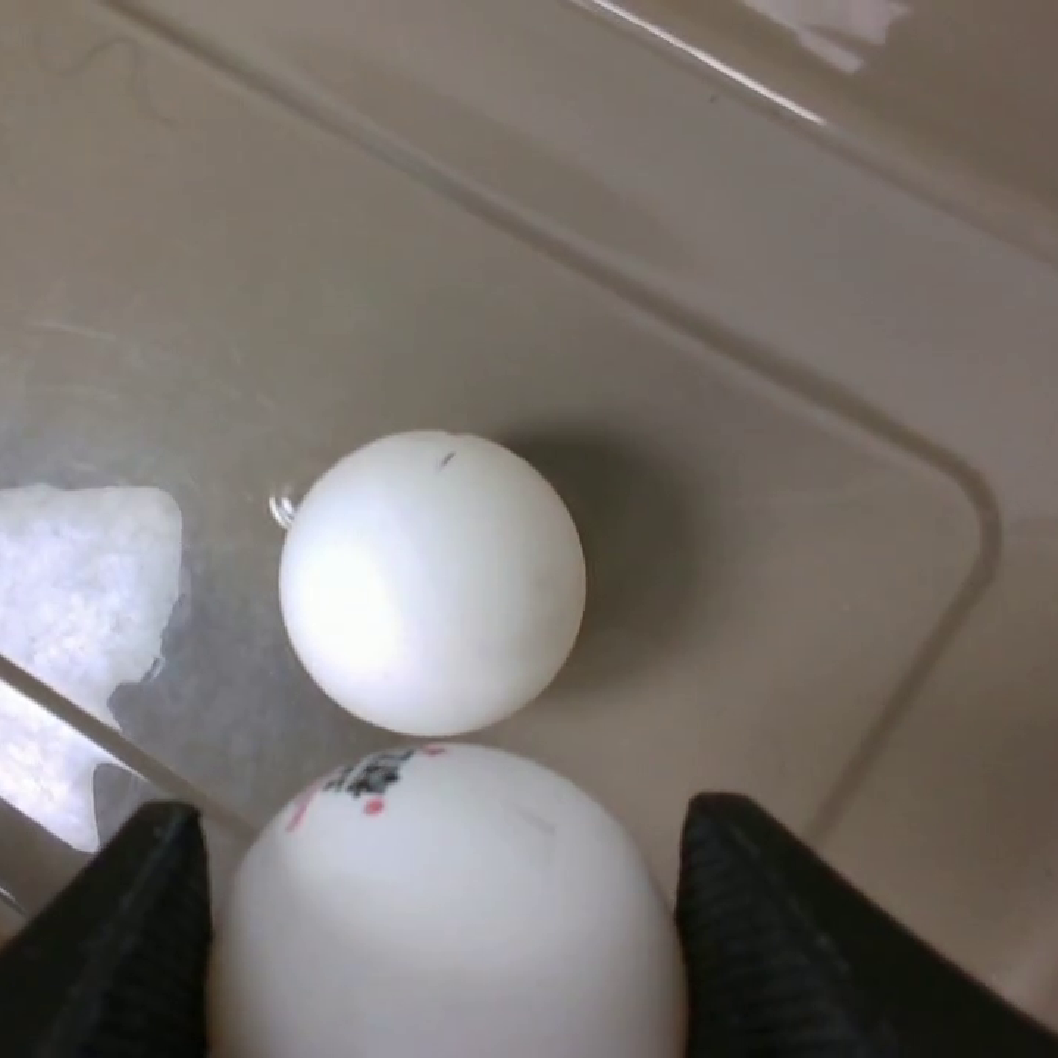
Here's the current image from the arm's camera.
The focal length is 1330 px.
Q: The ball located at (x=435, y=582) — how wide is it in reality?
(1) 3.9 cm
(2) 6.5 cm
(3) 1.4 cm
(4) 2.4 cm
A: 1
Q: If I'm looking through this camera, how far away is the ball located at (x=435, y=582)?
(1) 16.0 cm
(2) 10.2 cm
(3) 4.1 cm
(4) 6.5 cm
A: 1
